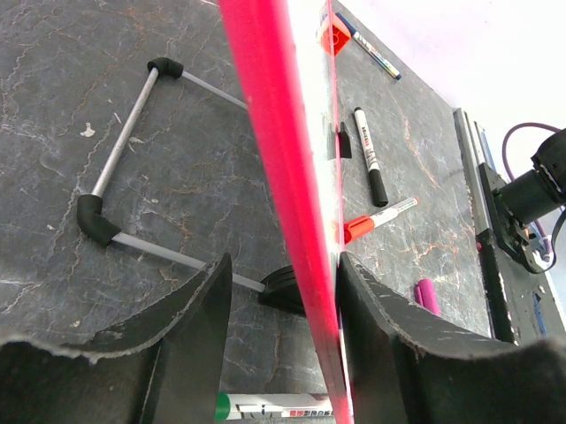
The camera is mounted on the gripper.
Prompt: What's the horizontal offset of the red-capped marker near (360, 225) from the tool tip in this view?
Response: Right by 5.7 centimetres

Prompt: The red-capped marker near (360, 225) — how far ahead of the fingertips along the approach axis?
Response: 10.2 centimetres

